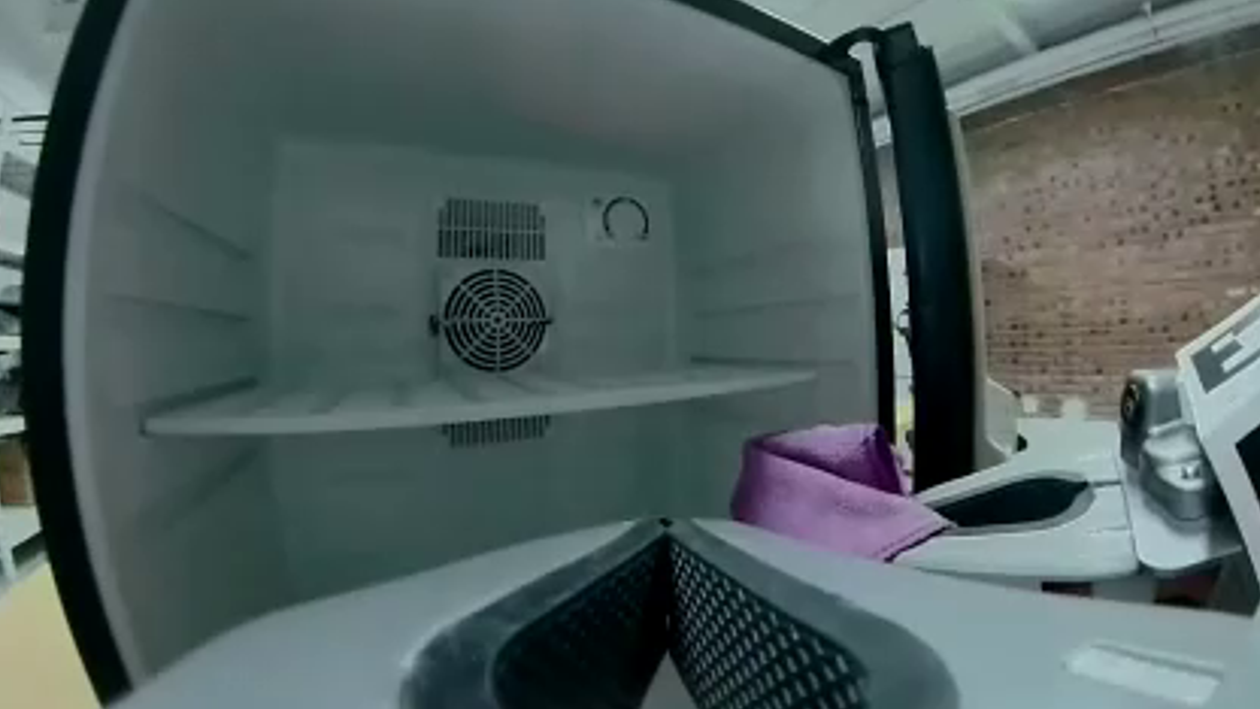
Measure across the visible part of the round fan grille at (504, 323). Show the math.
Physical size ≈ 7.9 cm
Edge pixels: (447, 304), (542, 336)
Size in the image = √((542 - 447)² + (336 - 304)²) = 100 px
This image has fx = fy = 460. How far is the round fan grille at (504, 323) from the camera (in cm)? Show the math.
Depth = focal length × physical size / size in the image = 460 × 7.9 / 100 = 36.3 cm
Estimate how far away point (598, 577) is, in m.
0.08
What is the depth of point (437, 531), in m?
0.32
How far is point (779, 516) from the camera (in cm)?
16.9
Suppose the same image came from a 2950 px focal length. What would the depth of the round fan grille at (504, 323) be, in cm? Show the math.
Depth = focal length × physical size / size in the image = 2950 × 7.9 / 100 = 233.1 cm
